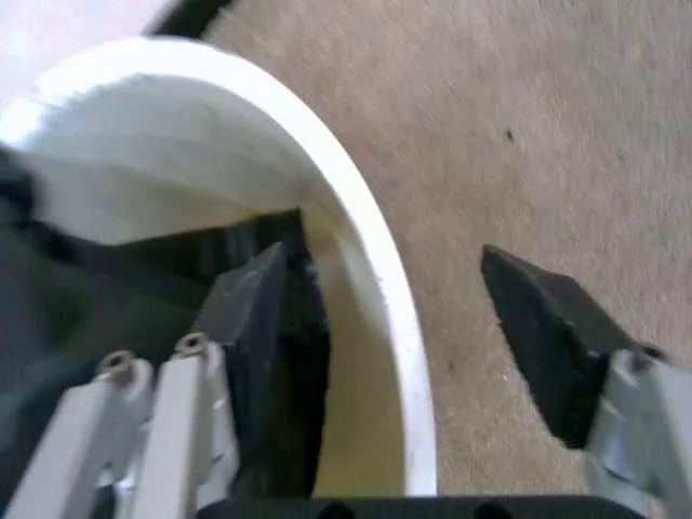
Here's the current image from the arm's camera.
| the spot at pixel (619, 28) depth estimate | 35.4 cm. |
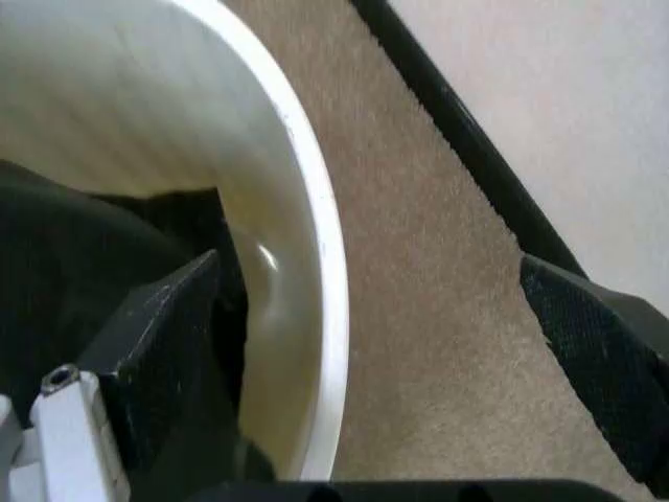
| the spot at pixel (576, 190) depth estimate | 31.9 cm. |
